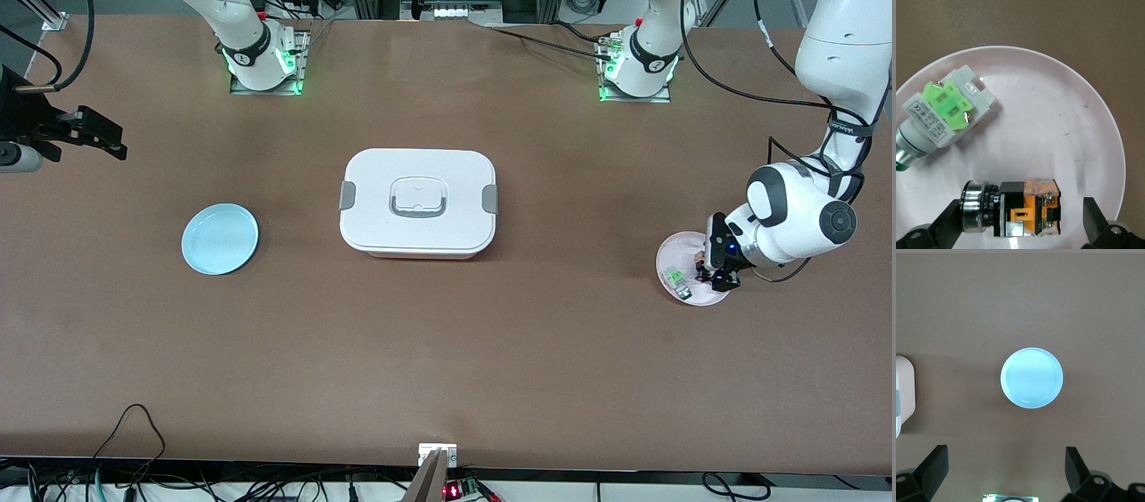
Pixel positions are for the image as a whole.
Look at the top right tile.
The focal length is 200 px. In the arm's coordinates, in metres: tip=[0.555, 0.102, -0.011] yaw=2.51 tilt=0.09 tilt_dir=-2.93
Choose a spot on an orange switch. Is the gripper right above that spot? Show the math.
Orange switch: at (1026, 209)
Where the gripper would land: (1025, 202)
Gap right in the image ≈ 0.002 m
Gap up in the image ≈ 0.009 m, after correcting for the viewing angle (in raw pixels, the point is below the landing spot)
Image right, in the arm's axes = (cos(yaw), sin(yaw)) = (cos(2.51), sin(2.51)) = (-0.807, 0.590)
Image up, in the arm's axes = (-sin(yaw), cos(yaw)) = (-0.590, -0.807)
Move = gap right × image right + gap up × image up = 0.002 × (-0.807, 0.590) + 0.009 × (-0.590, -0.807) = (-0.007, -0.006) m
New position = tip + move = (0.555, 0.102) + (-0.007, -0.006) = (0.548, 0.096) m
Length of the move = √((-0.007)² + (-0.006)²) = 0.009 m
Lined up (within 0.02 m)? 0.009 < 0.02, so yes
